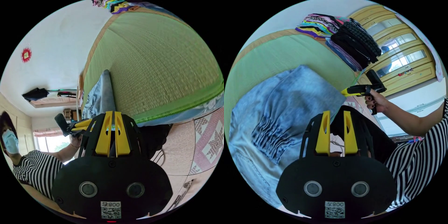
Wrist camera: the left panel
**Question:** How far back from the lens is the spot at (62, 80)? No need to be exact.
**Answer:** 132 centimeters

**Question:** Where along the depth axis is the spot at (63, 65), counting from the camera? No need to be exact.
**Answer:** 93 centimeters

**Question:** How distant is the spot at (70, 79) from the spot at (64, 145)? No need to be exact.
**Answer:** 428 centimeters

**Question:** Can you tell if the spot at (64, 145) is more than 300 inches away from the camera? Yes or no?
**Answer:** no

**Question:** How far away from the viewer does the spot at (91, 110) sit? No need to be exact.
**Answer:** 61 centimeters

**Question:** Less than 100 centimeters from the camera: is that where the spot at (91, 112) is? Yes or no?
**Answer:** yes

